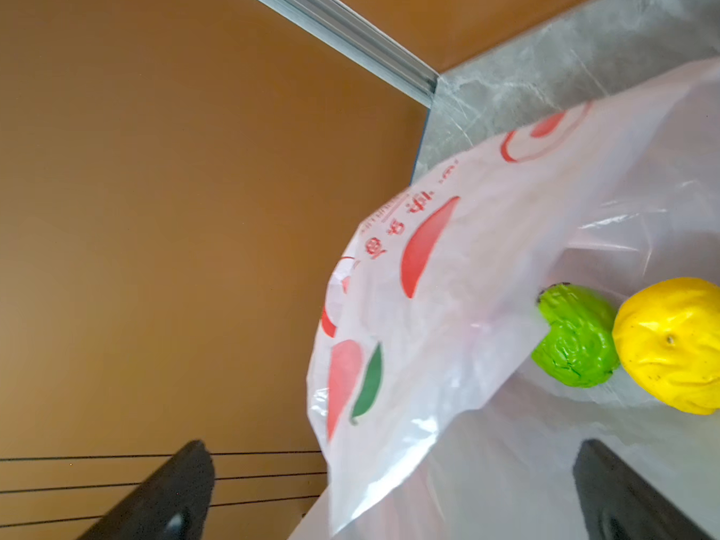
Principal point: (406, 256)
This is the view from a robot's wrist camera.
Locate the yellow lemon relative to the gripper fingertips. Express the answer as x, y, z in centimeters on the camera axes x right, y down, z forward. 15.9, -0.2, 9.5
